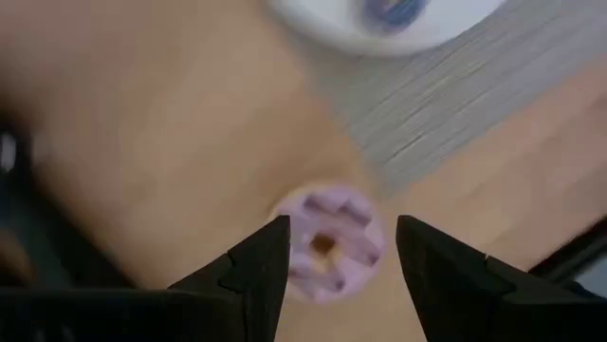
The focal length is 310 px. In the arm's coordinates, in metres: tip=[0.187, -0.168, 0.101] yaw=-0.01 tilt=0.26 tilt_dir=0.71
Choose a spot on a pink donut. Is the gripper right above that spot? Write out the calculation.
Pink donut: at (329, 243)
Spot straight below the gripper: (291, 174)
Error right in the image ~ 0.019 m
Error up in the image ~ -0.041 m
Image right, in the arm's axes = (cos(yaw), sin(yaw)) = (cos(-0.01), sin(-0.01)) = (1.000, -0.010)
Image up, in the arm's axes = (-sin(yaw), cos(yaw)) = (0.010, 1.000)
Move = error right * image right + error up * image up = 0.019 * (1.000, -0.010) + (-0.041) * (0.010, 1.000) = (0.019, -0.041) m
Goal = tip + move = (0.187, -0.168) + (0.019, -0.041) = (0.206, -0.209) m
Length of the move = sqrt(0.019**2 + (-0.041)**2) = 0.045 m
Lined up (within 0.02 m)? 0.045 >= 0.02, so no
